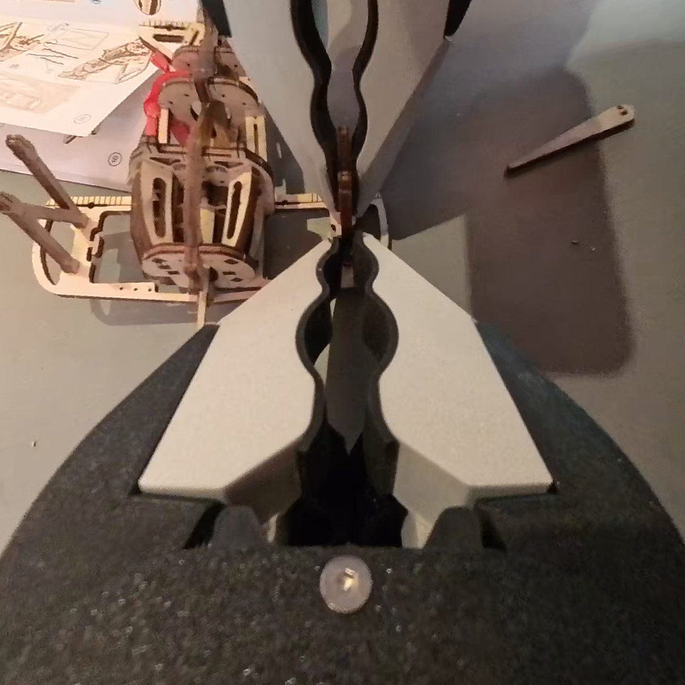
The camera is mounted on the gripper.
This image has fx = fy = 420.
- I'd like the distance from the camera to the wooden aeroplane model @ x=197, y=215. Measure in centimeters. Just the number.
= 12.4
- i need the depth for pixel x=403, y=499
Measure in centimeters. Just the number.
= 8.1
- Give me the depth of the small dark wooden strut @ x=345, y=175. Measure in centimeters. Just the number.
= 13.4
- From the camera, how far is pixel x=25, y=31? Measure in centimeters. Just the number.
= 19.8
- I'd like to know the distance between the wooden aeroplane model @ x=197, y=215 and the small dark wooden strut @ x=345, y=175. Measure in centimeters. Just the number.
= 4.9
